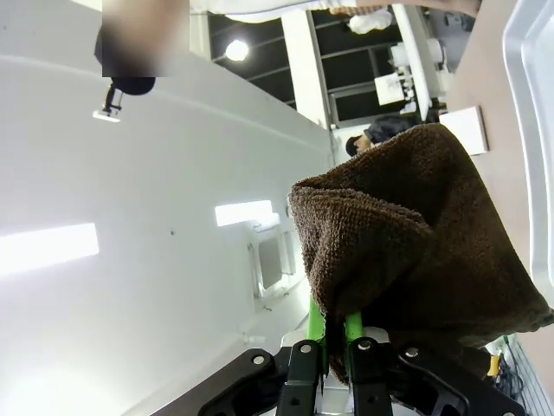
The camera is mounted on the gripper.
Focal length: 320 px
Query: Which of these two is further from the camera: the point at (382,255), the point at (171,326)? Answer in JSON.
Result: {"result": "point at (171,326)"}
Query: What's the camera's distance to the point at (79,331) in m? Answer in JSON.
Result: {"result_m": 1.42}
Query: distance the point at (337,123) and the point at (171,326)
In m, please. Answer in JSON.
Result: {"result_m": 4.99}
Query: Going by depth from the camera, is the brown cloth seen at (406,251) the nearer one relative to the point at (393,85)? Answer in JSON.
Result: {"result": true}
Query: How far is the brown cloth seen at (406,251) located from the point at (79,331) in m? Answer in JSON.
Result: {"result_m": 1.82}
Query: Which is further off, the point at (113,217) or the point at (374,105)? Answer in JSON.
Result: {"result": "point at (374,105)"}
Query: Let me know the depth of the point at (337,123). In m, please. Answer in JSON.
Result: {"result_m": 5.85}
